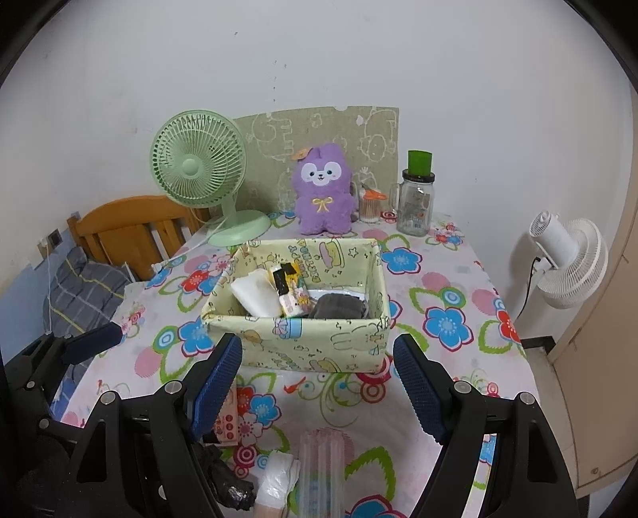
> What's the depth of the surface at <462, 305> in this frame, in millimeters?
Measured from the camera, the surface at <462, 305> is 343 millimetres away.
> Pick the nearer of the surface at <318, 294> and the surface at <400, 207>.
When the surface at <318, 294> and the surface at <400, 207> are compared by distance to the camera, the closer is the surface at <318, 294>.
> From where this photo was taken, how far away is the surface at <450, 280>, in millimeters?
The surface at <450, 280> appears at a camera distance of 394 millimetres.
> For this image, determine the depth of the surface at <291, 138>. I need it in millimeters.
Seen from the camera, the surface at <291, 138> lies at a depth of 554 millimetres.
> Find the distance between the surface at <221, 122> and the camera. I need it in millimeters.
The camera is separated from the surface at <221, 122> by 366 millimetres.
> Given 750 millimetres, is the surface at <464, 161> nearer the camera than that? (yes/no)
Yes
